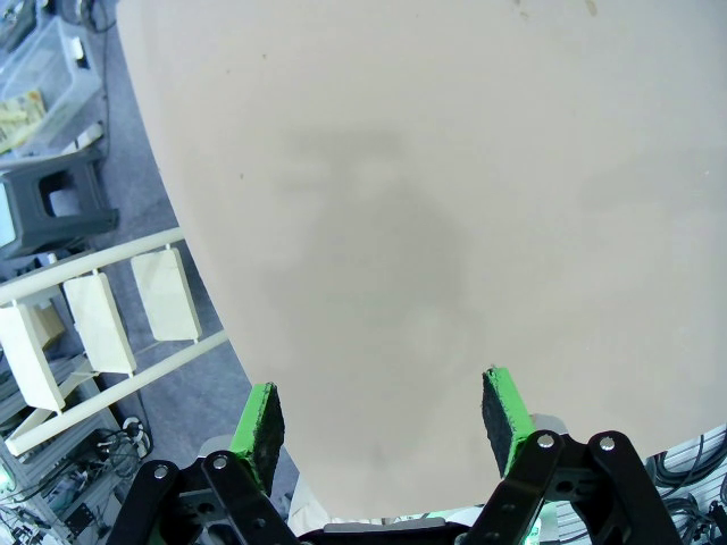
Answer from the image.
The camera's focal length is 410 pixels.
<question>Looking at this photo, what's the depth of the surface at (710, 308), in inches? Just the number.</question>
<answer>10.2</answer>
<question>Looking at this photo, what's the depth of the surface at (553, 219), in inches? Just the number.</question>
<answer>10.7</answer>
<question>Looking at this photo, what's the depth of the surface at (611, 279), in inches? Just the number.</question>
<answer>10.8</answer>
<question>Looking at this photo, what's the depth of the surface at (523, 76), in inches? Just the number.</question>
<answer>9.6</answer>
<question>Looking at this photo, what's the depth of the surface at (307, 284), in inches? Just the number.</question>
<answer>12.8</answer>
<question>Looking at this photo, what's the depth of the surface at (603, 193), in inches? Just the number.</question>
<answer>10.1</answer>
